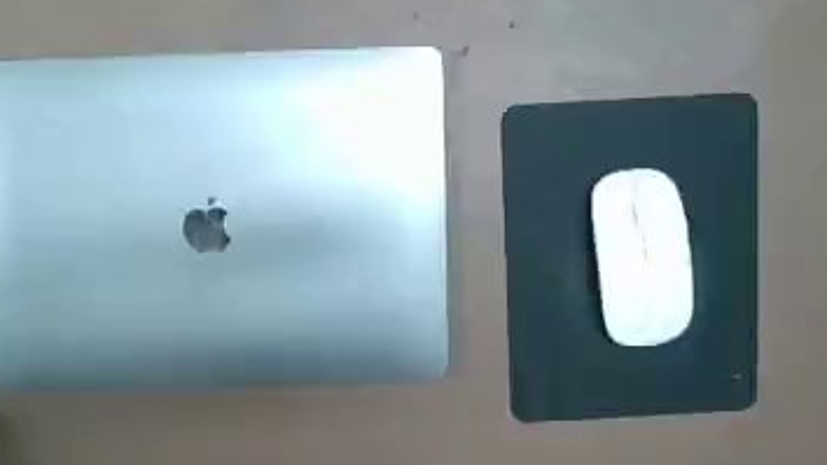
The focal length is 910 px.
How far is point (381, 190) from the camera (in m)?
0.57
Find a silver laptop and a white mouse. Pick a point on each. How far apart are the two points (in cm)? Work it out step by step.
Silver laptop: at (209, 218), depth ≈ 57.5 cm
White mouse: at (641, 227), depth ≈ 55.7 cm
Difference across the image ≈ 26.9 cm
Depth difference = 57.5 − 55.7 = 1.8 cm
Straight-line distance = √(difference across the image² + depth difference²) = √(26.9² + 1.8²) = 27.0 cm
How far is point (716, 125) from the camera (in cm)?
57.3
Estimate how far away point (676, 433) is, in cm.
60.1
